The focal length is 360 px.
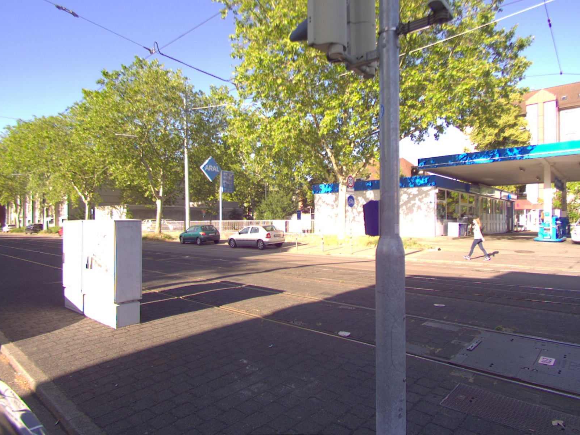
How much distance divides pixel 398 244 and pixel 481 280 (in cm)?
1066

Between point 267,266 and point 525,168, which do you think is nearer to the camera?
point 267,266

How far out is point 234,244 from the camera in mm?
22884

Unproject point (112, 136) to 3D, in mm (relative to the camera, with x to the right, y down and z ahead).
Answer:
(-13816, -6105, 28327)

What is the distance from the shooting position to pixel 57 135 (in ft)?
140

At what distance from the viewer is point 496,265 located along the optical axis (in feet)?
42.4

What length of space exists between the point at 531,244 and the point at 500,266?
8.30 metres

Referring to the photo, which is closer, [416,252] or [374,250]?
[416,252]

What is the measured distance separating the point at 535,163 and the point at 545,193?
112ft

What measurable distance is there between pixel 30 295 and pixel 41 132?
44566 millimetres

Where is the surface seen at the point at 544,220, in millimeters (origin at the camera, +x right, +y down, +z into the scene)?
(33253, 463, 46928)

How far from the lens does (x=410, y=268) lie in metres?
11.1

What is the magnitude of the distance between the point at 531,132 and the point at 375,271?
5230cm

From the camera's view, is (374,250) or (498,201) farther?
(498,201)

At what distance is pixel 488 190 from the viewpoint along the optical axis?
32239 millimetres

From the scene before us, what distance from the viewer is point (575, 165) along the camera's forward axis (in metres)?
22.0

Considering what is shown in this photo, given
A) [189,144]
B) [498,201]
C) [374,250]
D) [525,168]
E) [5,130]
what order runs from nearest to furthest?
[374,250]
[525,168]
[189,144]
[498,201]
[5,130]

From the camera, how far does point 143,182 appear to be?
37376mm

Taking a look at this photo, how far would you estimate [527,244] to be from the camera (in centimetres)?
1869

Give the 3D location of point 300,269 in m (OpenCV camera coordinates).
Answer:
(0.30, 1.45, 10.38)

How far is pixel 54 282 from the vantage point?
8.63 m

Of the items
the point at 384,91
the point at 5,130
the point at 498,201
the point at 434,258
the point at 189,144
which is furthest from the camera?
the point at 5,130

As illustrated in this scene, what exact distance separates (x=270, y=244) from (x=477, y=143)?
42.7m
